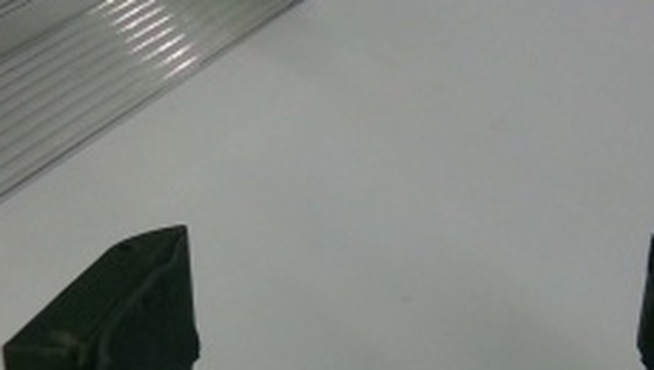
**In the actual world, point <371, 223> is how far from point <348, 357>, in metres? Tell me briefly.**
Going straight from point <371, 223> to point <348, 357> covers 0.058 metres.

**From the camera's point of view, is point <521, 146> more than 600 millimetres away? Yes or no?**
No.

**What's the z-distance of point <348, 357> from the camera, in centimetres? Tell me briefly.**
Measured from the camera, point <348, 357> is 21.0 centimetres away.

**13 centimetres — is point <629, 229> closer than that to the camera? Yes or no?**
No.

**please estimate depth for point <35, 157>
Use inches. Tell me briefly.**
Point <35, 157> has a depth from the camera of 11.3 inches.

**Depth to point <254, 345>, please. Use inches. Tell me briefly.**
The z-distance from the camera to point <254, 345> is 8.5 inches.

